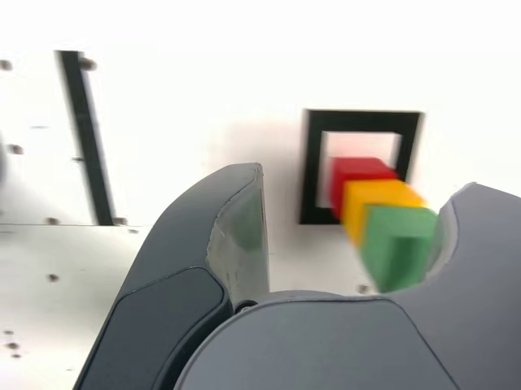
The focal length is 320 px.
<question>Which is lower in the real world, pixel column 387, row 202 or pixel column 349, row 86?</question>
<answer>Pixel column 349, row 86.</answer>
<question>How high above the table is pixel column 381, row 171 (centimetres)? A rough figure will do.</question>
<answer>Around 4 centimeters.</answer>
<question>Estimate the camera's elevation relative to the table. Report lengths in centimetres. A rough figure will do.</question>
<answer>Around 26 centimeters.</answer>
